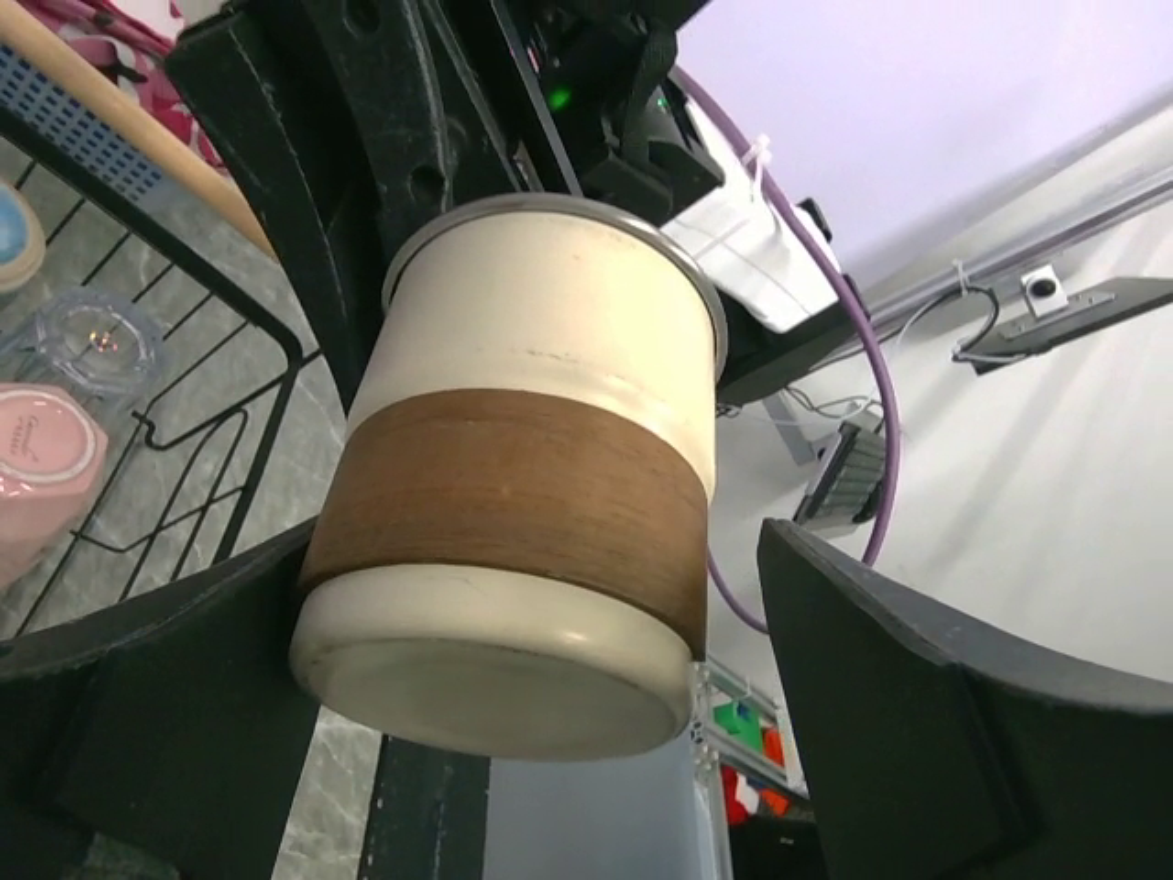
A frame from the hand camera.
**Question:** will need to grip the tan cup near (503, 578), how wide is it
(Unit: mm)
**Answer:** 61 millimeters

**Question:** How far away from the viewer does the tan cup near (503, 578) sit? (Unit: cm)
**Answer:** 9.4 centimeters

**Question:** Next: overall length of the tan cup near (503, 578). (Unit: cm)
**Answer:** 10.2 centimeters

